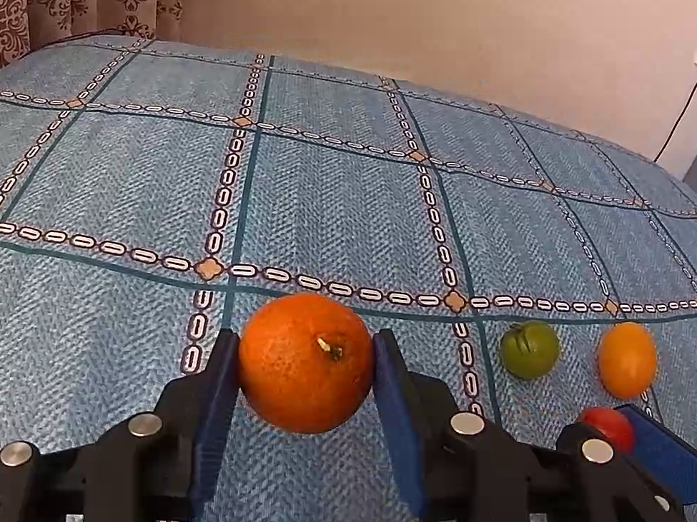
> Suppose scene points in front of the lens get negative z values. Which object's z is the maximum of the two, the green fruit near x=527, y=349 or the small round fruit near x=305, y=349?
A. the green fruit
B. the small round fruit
B. the small round fruit
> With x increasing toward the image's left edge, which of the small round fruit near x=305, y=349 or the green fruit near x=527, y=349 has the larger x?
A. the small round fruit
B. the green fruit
A. the small round fruit
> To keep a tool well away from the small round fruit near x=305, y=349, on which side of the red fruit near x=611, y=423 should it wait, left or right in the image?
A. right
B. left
A. right
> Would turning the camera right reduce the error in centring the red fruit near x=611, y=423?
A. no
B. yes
B. yes
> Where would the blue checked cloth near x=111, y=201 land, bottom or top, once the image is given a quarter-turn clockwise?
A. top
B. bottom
A. top
